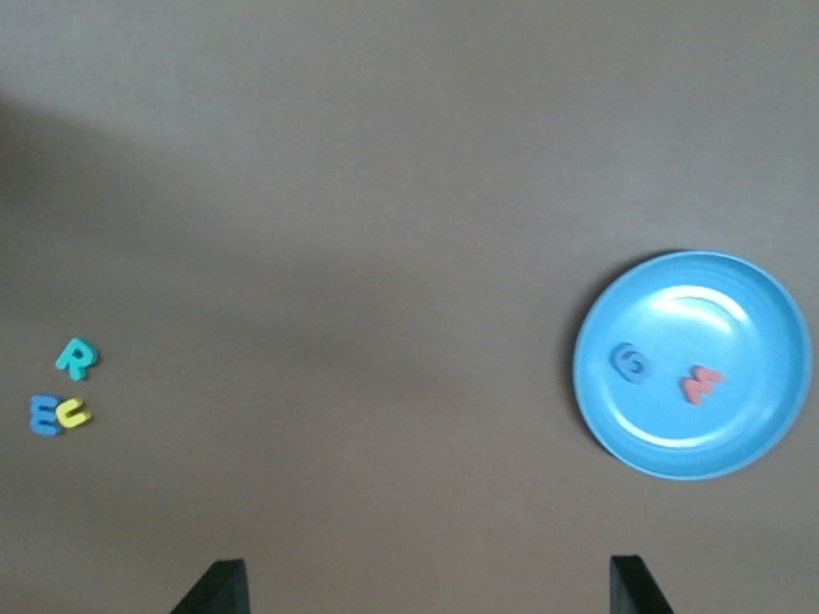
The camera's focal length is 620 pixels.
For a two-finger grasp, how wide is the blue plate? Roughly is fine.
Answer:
roughly 0.20 m
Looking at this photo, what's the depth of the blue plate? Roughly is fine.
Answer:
roughly 0.53 m
